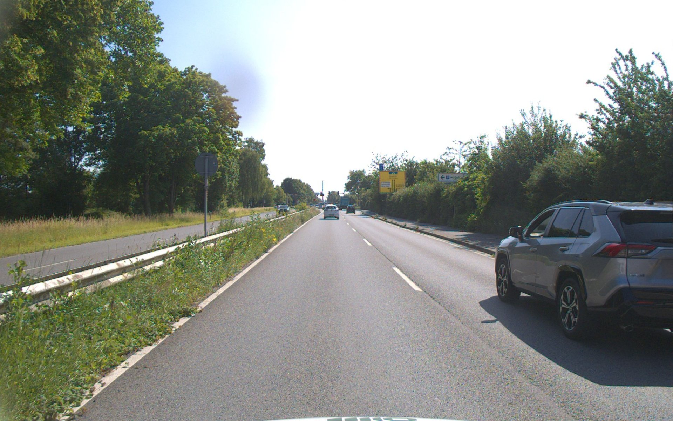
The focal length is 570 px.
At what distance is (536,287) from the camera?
27.2 feet

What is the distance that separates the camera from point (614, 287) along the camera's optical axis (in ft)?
20.3

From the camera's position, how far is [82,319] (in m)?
5.71

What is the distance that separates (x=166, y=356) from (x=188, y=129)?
50.1m

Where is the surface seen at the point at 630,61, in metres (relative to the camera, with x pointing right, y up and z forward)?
(7.48, 3.58, 14.67)

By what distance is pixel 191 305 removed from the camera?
813cm

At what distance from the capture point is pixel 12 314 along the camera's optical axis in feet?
17.1

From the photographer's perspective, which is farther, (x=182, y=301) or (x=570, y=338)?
(x=182, y=301)

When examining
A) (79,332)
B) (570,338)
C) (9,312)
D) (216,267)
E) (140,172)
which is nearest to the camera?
(9,312)

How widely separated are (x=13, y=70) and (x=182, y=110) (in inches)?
1664

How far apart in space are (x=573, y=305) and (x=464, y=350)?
1.66 meters

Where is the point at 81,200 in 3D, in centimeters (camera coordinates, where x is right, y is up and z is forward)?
(-2822, 70, 6142)

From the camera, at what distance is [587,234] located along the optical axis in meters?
7.05

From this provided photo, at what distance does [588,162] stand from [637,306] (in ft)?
45.0

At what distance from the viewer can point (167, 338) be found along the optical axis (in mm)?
6601

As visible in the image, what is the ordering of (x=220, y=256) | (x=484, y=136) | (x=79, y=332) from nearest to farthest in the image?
1. (x=79, y=332)
2. (x=220, y=256)
3. (x=484, y=136)

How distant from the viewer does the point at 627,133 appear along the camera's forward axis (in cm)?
1531

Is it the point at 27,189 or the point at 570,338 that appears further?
the point at 27,189

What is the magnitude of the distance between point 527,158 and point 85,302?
23.0 metres

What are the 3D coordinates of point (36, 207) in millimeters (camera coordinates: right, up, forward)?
(-27928, -13, 51802)

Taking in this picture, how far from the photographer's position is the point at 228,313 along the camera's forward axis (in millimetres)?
8206

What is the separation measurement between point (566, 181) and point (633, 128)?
367cm

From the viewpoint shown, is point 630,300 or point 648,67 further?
point 648,67
